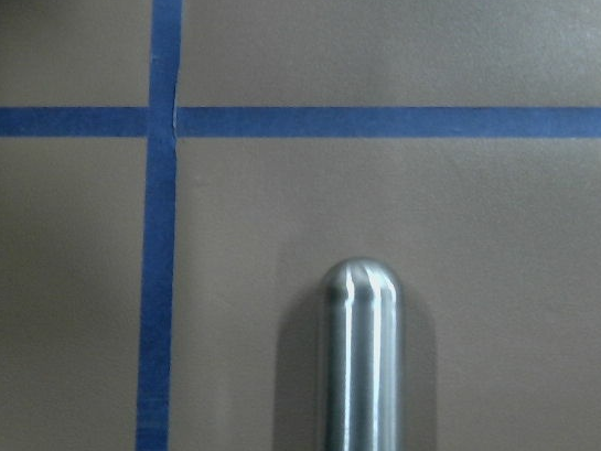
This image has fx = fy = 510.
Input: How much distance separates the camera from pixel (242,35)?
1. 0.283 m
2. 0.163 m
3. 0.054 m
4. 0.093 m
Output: 2.
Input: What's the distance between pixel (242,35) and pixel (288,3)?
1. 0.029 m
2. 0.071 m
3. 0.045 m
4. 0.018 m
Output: 4.
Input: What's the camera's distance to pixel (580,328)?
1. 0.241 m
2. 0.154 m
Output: 2.
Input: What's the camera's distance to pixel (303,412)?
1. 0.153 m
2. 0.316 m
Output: 1.
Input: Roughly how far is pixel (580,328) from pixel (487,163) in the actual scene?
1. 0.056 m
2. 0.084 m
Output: 1.
